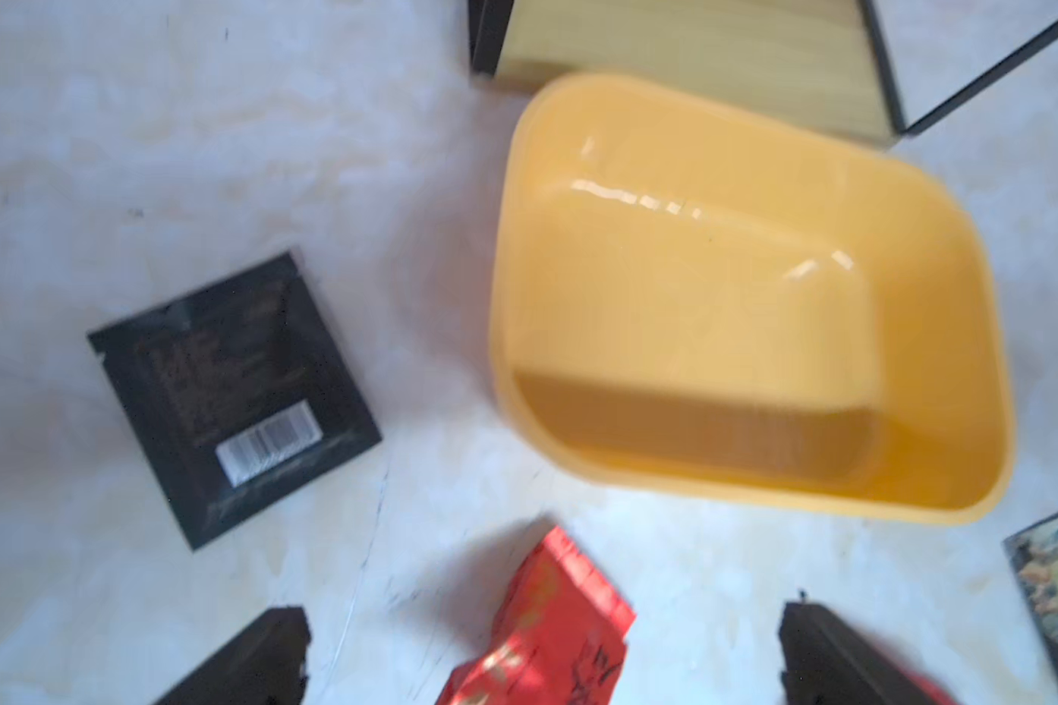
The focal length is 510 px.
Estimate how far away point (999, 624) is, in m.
0.285
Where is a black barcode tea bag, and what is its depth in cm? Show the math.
Pixel: (227, 372)
Edges: (189, 294), (286, 493)
Span in the image = √((286 − 189)² + (493 − 294)²) = 221 px
Actual span ≈ 8.7 cm
Depth = focal length × actual span ÷ span in the image = 510 × 8.7 ÷ 221 = 20.1 cm
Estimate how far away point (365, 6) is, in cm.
27.2
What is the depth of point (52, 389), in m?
0.195
